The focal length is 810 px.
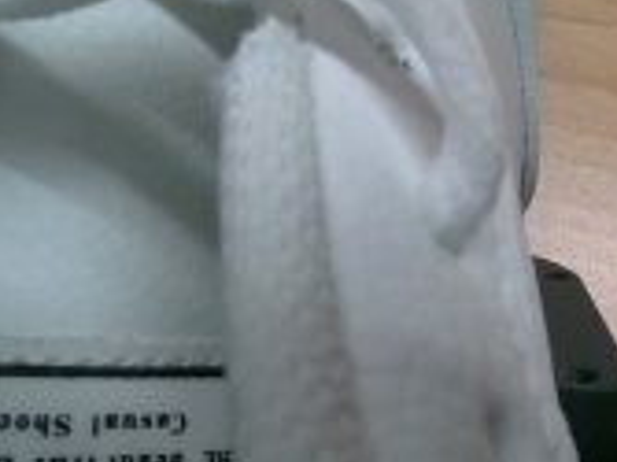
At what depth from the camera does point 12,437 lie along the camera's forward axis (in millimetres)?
91

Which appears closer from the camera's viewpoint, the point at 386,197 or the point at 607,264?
the point at 386,197

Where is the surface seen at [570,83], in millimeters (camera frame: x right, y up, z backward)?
(52, 30, -157)

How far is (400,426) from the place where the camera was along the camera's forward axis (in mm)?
61

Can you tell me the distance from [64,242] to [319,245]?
0.116ft

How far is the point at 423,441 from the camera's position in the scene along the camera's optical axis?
0.060m

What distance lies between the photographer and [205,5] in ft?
0.290

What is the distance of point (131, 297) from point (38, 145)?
1.9 centimetres

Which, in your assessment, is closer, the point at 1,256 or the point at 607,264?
the point at 1,256

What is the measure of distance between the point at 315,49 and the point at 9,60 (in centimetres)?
3.5

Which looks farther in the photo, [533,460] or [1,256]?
[1,256]

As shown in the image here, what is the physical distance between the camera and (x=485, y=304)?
2.91 inches

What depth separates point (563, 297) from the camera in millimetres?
104

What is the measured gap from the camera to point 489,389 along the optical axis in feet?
0.223

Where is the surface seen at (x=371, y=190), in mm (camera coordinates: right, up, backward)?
(6, 4, -73)

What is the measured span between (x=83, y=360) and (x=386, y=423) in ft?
0.138

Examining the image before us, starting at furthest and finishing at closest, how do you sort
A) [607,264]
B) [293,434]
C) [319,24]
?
[607,264] > [319,24] > [293,434]

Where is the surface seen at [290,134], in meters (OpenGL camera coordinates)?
(-0.001, 0.009, -0.073)

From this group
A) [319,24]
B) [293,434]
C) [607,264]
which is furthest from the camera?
[607,264]

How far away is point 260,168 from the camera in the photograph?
7.2 cm

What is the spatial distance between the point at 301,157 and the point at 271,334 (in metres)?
0.017

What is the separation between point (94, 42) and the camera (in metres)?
0.091
